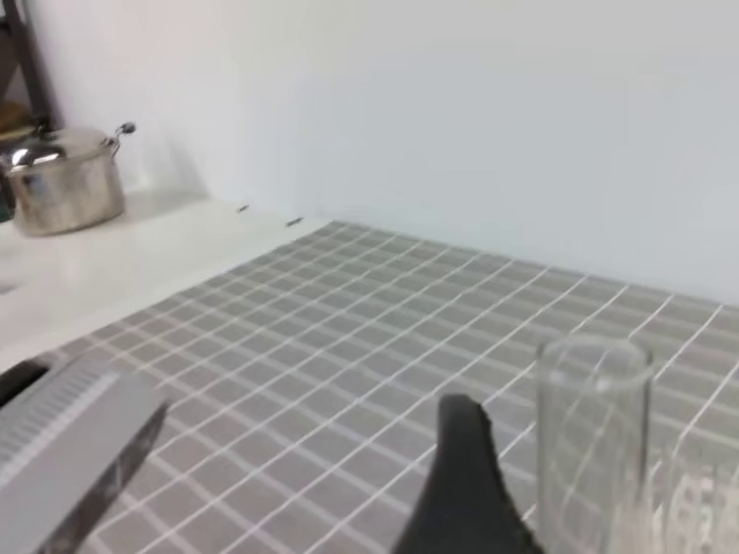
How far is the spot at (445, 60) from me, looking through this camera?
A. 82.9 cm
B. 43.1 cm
A
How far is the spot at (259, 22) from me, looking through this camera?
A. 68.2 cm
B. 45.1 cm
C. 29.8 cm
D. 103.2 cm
D
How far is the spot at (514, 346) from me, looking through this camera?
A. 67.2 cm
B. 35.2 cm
A
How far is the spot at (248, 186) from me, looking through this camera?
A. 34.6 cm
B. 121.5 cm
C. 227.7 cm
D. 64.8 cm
B
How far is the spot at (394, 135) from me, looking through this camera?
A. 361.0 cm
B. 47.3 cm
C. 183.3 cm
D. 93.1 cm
D
